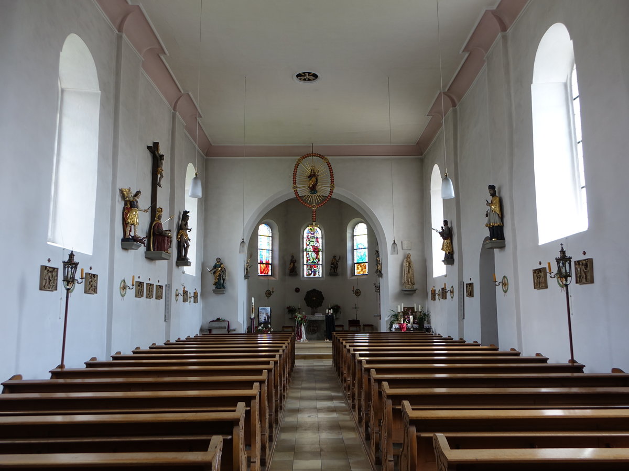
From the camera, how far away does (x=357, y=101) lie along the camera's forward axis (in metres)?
12.3

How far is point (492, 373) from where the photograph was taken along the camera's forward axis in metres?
4.86

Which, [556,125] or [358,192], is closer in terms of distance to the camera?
[556,125]

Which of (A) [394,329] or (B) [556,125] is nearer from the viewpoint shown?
(B) [556,125]

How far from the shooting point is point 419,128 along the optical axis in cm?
1420

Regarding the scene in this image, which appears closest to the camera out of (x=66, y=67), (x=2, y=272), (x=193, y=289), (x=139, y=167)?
(x=2, y=272)

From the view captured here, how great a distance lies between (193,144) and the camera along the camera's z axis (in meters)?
14.0

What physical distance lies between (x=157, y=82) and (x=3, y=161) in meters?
6.01

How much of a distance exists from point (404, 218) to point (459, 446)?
13157 millimetres

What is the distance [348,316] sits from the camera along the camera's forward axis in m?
21.6

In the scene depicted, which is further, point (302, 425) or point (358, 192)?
point (358, 192)

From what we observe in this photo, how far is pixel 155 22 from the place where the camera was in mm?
8867

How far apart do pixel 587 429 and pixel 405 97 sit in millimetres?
10240

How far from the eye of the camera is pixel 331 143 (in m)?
15.3

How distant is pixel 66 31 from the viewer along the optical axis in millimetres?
6730

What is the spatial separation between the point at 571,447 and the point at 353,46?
8.54 meters

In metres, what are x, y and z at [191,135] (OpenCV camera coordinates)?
(-3.30, -2.68, 13.70)

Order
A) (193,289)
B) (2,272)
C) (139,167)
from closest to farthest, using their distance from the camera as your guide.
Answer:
1. (2,272)
2. (139,167)
3. (193,289)

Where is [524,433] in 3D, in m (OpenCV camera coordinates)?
(1.07, 1.01, 2.59)

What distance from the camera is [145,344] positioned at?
964 cm

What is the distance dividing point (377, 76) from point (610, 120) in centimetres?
609

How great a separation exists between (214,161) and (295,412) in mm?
10438

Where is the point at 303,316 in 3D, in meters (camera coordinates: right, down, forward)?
(-0.40, 2.89, 18.08)
